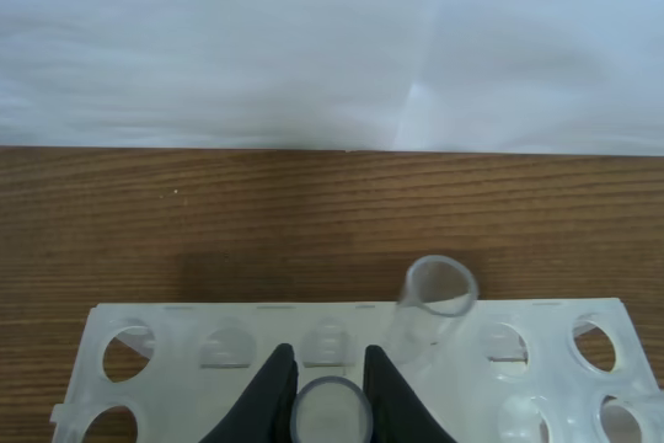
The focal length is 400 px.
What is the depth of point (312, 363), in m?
0.12
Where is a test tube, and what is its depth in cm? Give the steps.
Location: (331, 410)
Opposite edges: (293, 409), (370, 409)
Apparent size = 370 - 293 = 77 px
Actual size ≈ 1.5 cm
Depth = focal length * actual size / apparent size = 400 * 1.5 / 77 = 7.8 cm
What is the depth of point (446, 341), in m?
0.13
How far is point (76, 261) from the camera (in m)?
0.23
